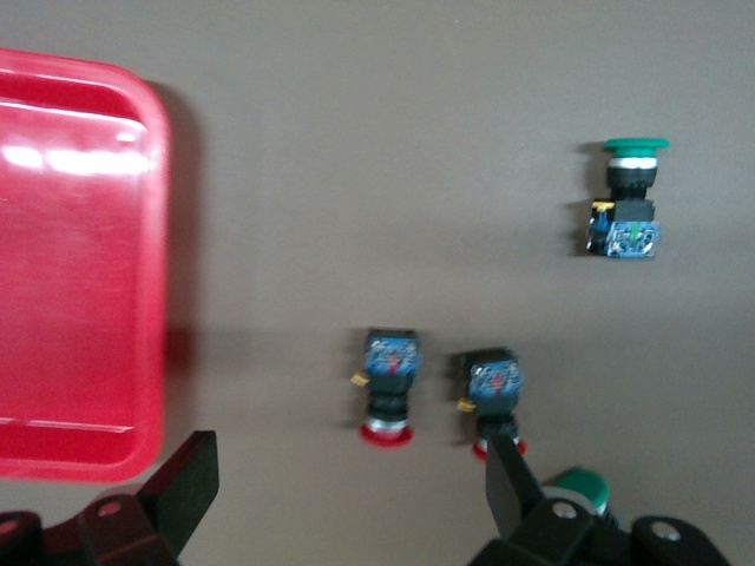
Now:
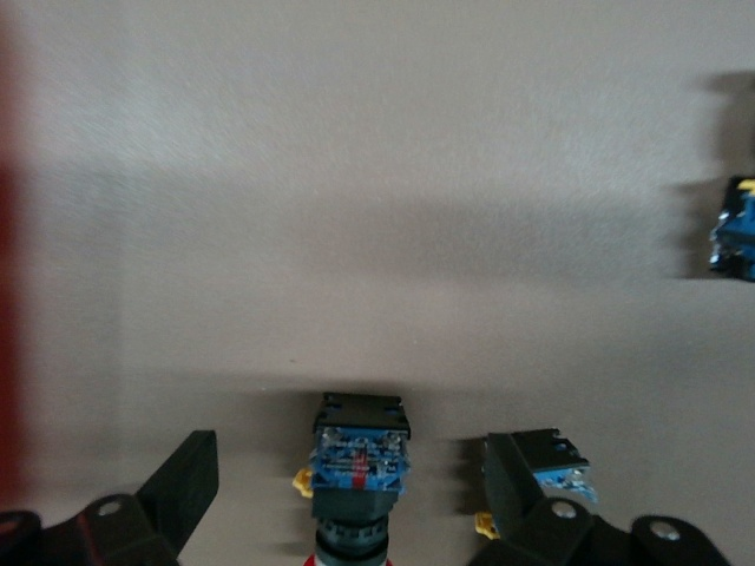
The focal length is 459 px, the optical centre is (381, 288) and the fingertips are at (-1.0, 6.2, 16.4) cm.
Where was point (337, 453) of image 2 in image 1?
[381, 353]
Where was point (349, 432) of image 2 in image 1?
[388, 340]
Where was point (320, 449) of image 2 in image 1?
[371, 351]
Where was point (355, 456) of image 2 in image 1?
[391, 355]
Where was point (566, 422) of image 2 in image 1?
[511, 342]
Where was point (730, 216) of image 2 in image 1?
[594, 220]
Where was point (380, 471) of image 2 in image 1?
[404, 363]
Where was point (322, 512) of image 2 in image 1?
[372, 388]
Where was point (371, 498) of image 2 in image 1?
[398, 380]
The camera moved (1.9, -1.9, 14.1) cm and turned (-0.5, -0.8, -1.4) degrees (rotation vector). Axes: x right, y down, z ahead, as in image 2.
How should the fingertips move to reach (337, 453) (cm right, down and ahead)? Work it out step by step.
Match in image 1: (381, 353)
Lens distortion: small
With the camera's turn undone = (381, 353) rotated by (0.5, 0.8, 1.4) degrees = (386, 349)
Disparity in y = 349 − 453 = -104 px
Pixels from centre = 349 − 288 = 61 px
Depth = (focal length × move down − pixels from centre × move ahead) / disparity = (459 × (-1.9) − 61 × 14.1) / (-104) = (-872.1 − 860.1) / (-104) = -1732.2 / (-104) = 16.7 cm
Right of the camera = (x − centre x) × depth / focal length = (337 − 381) × 16.7 / 459 = -1.6 cm
Down from the camera = (y − centre y) × depth / focal length = (453 − 288) × 16.7 / 459 = 6.0 cm
Offset = (right, down, depth) − fingertips = (-1.6, 6.0, 16.7) − (-1.0, 6.2, 16.4) = (-0.6, -0.2, 0.3) cm
Between the fingers? yes
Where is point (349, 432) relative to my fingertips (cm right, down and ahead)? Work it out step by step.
Match in image 1: (388, 340)
Lens distortion: small
With the camera's turn undone = (388, 340) rotated by (0.5, 0.8, 1.4) degrees = (393, 336)
Disparity in y = 336 − 432 = -96 px
Pixels from centre = 336 − 288 = 48 px
Depth = (focal length × move down − pixels from centre × move ahead) / disparity = (459 × (-1.9) − 48 × 14.1) / (-96) = (-872.1 − 676.8) / (-96) = -1548.9 / (-96) = 16.1 cm
Right of the camera = (x − centre x) × depth / focal length = (349 − 381) × 16.1 / 459 = -1.1 cm
Down from the camera = (y − centre y) × depth / focal length = (432 − 288) × 16.1 / 459 = 5.1 cm
Offset = (right, down, depth) − fingertips = (-1.1, 5.1, 16.1) − (-1.0, 6.2, 16.4) = (-0.1, -1.1, -0.3) cm
Between the fingers? maybe
